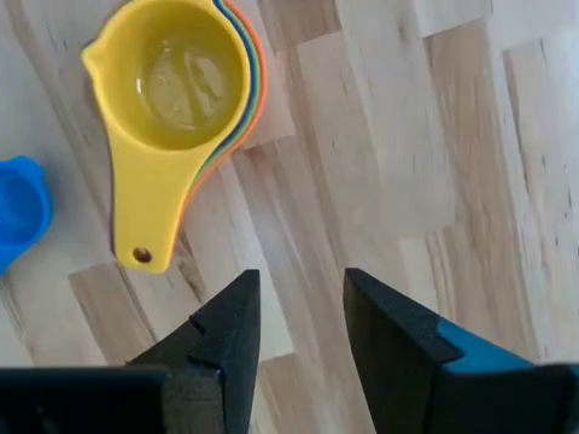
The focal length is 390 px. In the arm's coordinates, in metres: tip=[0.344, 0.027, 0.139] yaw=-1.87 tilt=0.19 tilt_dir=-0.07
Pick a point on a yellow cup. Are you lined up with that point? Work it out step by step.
Yellow cup: at (167, 56)
Going straight down, the gripper lands at: (295, 206)
Error right in the picture ≈ -0.070 m
Error up in the picture ≈ 0.085 m
Picture right, in the arm's axes = (cos(yaw), sin(yaw)) = (cos(-1.87), sin(-1.87)) = (-0.295, -0.956)
Picture up, in the arm's axes = (-sin(yaw), cos(yaw)) = (0.956, -0.295)
Move = error right × picture right + error up × picture up = -0.070 × (-0.295, -0.956) + 0.085 × (0.956, -0.295) = (0.102, 0.042) m
Goal = tip + move = (0.344, 0.027) + (0.102, 0.042) = (0.446, 0.069) m
Distance to move = √(0.102² + 0.042²) = 0.110 m
Lined up (within 0.02 m)? 0.110 ≥ 0.02, so no
